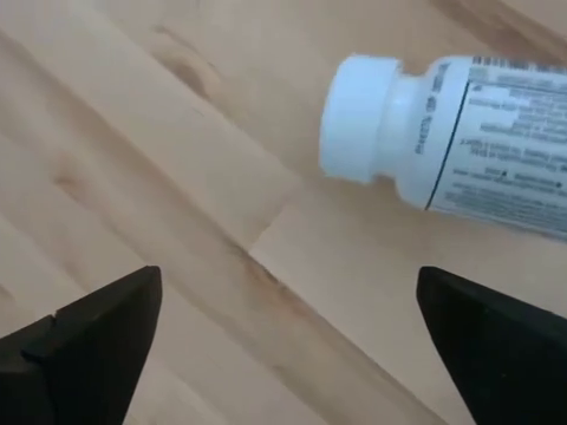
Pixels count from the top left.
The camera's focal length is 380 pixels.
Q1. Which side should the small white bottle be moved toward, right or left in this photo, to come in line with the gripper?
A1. Left.

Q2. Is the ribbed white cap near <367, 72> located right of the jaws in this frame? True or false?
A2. True.

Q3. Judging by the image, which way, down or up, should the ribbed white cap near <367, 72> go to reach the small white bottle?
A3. Down.

